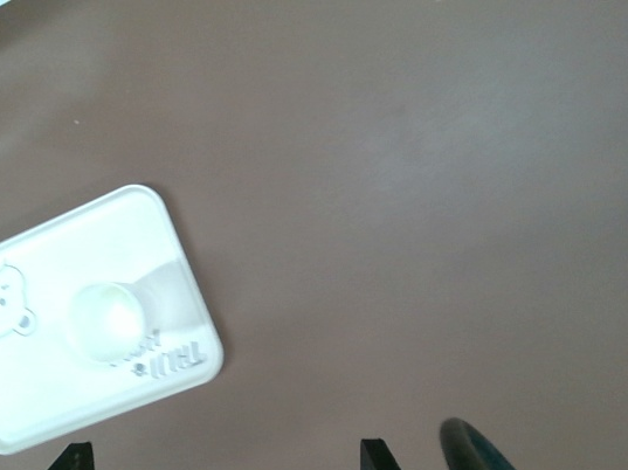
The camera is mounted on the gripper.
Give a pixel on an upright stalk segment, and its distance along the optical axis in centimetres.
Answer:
Not in the image.
